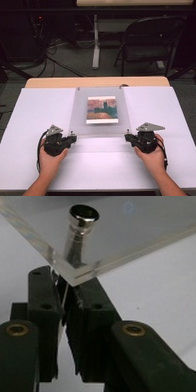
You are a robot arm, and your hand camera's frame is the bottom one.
> how far away is point <164, 255> from the camera in this shot
Answer in inches. Roughly is fine. Leave out the unit.
8
> Is the gap between the camera and the corner pin at <80, 228> smaller than 2 inches? (yes/no)
no
> distance from camera to point <186, 275>, in inches? Roughly is fine. Leave out the unit.
8
